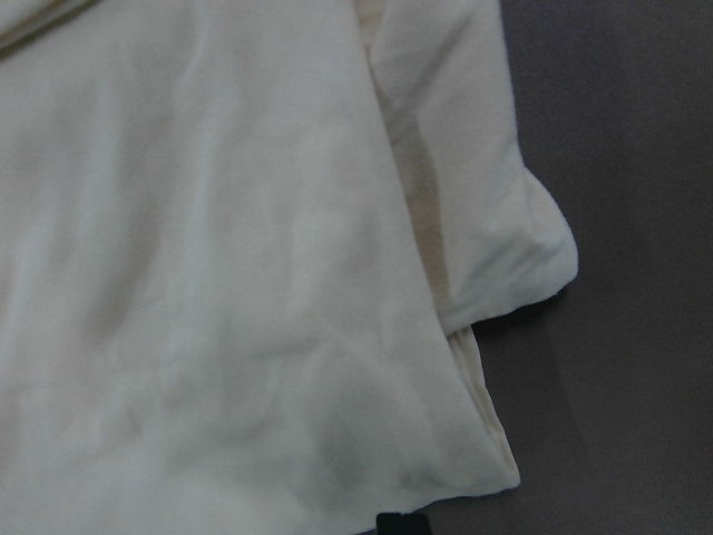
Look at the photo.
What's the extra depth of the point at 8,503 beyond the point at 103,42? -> Roughly 24 millimeters farther from the camera.
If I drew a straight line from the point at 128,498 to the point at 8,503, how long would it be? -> Somewhere around 48 millimeters.
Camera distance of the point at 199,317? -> Estimated at 167 millimeters.
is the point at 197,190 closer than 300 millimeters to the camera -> Yes
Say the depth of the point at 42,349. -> Roughly 179 millimeters.
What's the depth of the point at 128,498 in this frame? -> Estimated at 178 millimeters.
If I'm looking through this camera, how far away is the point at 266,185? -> It's about 160 millimeters away.
